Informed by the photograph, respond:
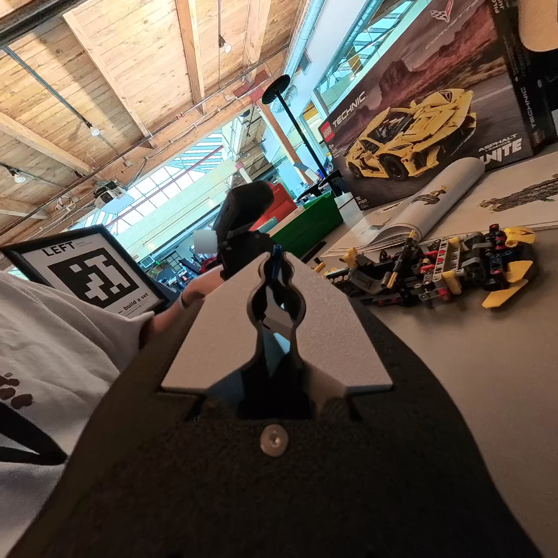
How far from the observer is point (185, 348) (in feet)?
0.246

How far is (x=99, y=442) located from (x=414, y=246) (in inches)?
12.26

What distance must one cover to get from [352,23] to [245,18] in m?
1.726

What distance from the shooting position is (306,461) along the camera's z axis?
46 mm

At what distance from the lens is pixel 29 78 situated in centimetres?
255.4

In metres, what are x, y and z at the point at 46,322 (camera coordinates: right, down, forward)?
(-0.274, 0.051, 0.276)

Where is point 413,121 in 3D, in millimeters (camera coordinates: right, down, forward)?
(253, -296, 439)

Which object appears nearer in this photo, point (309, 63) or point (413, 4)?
point (413, 4)

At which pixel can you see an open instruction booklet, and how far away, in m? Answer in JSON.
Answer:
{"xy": [438, 199], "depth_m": 0.348}

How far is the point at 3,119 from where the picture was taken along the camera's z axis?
2.556m

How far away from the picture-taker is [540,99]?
0.337 metres

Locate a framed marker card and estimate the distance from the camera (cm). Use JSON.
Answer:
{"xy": [87, 268], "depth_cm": 62.3}

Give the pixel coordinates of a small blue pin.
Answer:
(276, 256)

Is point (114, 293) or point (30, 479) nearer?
point (30, 479)

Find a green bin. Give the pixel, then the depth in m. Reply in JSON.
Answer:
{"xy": [308, 223], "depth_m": 0.690}

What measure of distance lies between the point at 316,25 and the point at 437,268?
6046 mm

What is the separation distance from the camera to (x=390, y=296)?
0.856 ft

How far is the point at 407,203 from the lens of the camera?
0.502 metres

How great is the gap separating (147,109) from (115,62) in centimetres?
112.1

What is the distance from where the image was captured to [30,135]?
114.51 inches

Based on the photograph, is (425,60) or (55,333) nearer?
(55,333)
